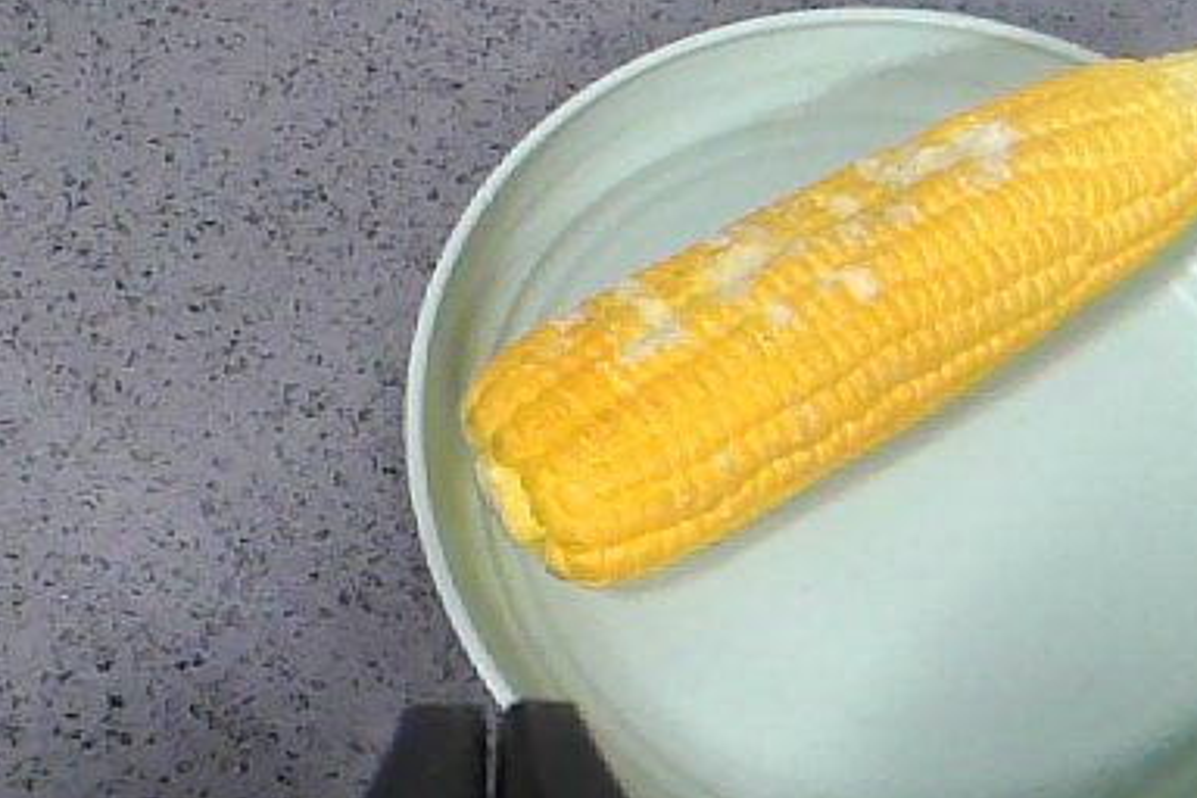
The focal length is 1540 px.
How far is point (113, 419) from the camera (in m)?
0.30
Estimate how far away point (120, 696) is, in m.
0.28
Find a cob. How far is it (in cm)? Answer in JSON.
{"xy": [653, 419], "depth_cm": 26.4}
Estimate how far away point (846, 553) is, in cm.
29.4
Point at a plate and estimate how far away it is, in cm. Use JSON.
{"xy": [1039, 690], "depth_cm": 28.6}
